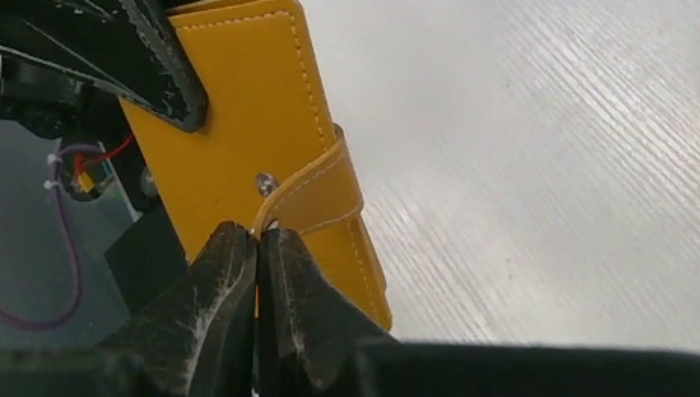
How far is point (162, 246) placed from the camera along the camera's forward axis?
1.801 ft

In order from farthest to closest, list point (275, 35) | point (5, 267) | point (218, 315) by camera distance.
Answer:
point (5, 267), point (275, 35), point (218, 315)

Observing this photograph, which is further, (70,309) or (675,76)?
(70,309)

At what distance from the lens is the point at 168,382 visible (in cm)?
4.1

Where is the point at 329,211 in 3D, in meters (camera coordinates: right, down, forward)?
(-0.006, 0.003, 0.180)

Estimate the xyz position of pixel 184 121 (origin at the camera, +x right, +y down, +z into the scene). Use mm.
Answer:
(-46, -21, 177)

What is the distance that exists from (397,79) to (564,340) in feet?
0.665

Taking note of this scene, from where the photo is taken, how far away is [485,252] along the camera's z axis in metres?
0.435

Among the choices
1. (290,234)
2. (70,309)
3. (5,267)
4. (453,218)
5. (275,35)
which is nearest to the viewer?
(290,234)

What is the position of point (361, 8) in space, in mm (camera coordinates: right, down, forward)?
(8, -146, 495)

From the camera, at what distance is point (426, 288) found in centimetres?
44.9

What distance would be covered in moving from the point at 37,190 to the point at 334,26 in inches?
13.93

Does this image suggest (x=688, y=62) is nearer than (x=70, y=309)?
Yes

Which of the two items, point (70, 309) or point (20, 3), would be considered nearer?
point (20, 3)

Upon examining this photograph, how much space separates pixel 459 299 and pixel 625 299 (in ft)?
0.313

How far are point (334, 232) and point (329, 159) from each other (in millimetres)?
25

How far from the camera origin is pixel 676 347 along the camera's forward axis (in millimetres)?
384

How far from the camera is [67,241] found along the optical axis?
602mm

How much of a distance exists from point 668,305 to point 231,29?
1.057 feet

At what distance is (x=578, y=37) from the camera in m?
0.424

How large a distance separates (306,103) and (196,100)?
32 millimetres

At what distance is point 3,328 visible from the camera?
24.68 inches

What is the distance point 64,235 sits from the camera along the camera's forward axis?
1.983 feet
